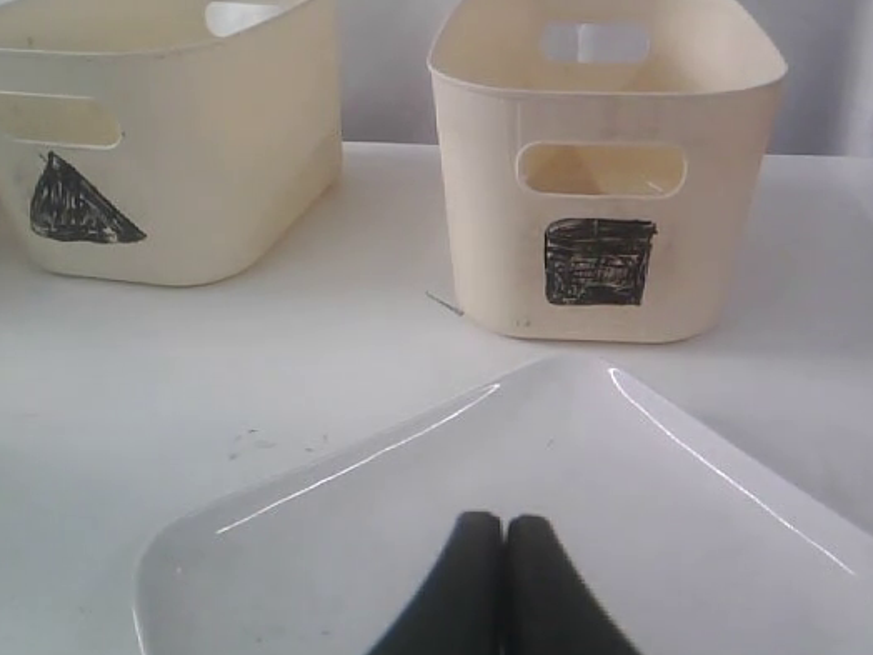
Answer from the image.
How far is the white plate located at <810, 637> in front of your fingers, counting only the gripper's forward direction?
Moving straight along its axis, the tool tip reaches the level of the white plate located at <810, 637> after 144 millimetres.

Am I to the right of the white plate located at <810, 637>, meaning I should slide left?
no

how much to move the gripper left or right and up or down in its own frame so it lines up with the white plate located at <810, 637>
Aligning the claw with the white plate located at <810, 637> in gripper coordinates takes 115 millimetres right and 134 millimetres down.

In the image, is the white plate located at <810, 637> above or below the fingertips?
In the image, the white plate located at <810, 637> is below the fingertips.

